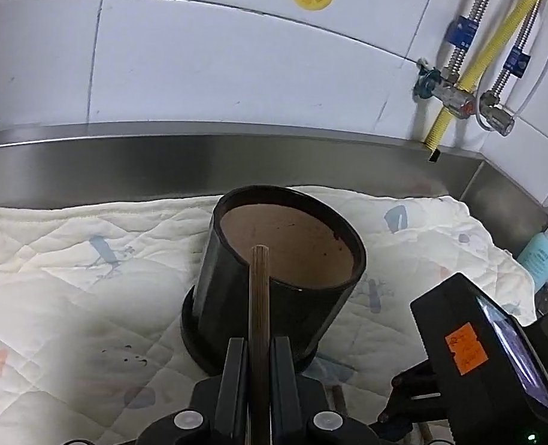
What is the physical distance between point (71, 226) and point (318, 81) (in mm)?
272

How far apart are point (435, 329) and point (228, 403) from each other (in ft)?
0.308

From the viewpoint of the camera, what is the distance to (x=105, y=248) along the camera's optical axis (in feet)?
0.987

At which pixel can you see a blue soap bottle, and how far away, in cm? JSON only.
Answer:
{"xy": [542, 249], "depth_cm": 48.2}

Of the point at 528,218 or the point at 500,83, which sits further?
the point at 528,218

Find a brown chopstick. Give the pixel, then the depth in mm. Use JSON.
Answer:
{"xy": [259, 315], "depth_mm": 123}

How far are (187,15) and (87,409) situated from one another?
296mm

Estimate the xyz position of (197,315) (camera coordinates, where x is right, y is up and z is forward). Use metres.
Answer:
(-0.054, -0.066, 0.253)

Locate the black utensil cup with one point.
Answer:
[279,279]

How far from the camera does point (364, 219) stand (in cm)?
44.7

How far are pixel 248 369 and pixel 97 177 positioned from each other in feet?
0.757

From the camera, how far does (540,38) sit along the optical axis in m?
0.451

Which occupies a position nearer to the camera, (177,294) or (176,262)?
(177,294)

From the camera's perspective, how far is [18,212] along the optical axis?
243 millimetres

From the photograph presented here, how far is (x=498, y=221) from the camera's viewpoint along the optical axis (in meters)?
0.601

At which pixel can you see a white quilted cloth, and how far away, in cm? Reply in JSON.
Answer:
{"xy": [21, 315], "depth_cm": 23.0}

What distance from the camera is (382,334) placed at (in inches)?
13.32

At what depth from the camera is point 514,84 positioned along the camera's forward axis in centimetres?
50.9

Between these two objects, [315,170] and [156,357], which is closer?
[156,357]

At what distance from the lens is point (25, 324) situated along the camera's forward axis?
22.6cm

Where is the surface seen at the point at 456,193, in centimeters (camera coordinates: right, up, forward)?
(34.0, 5.8, 63.2)
